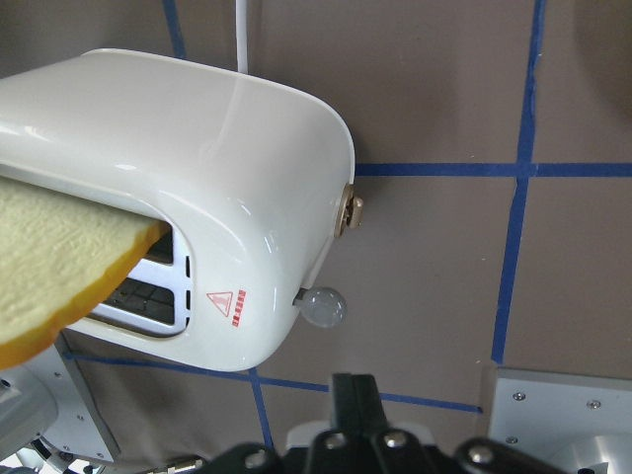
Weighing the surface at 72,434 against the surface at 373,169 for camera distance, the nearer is the surface at 373,169.
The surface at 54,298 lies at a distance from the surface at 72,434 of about 55.0 centimetres.
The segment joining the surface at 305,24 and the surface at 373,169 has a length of 11.1 centimetres.
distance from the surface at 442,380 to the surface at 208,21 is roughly 36.6 centimetres
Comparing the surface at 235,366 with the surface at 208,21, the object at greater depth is the surface at 208,21.
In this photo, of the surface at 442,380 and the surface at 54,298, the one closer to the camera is the surface at 54,298.
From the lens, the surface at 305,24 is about 30.2 centimetres away.
